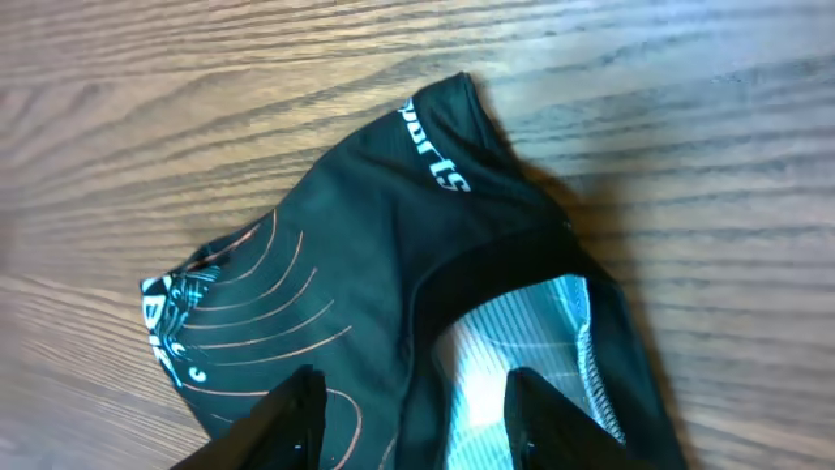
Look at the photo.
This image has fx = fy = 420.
Question: Estimate the distance from the fingertips to the jersey @ (365, 261). Reply in plain English.
Answer: Looks like 8.5 cm.

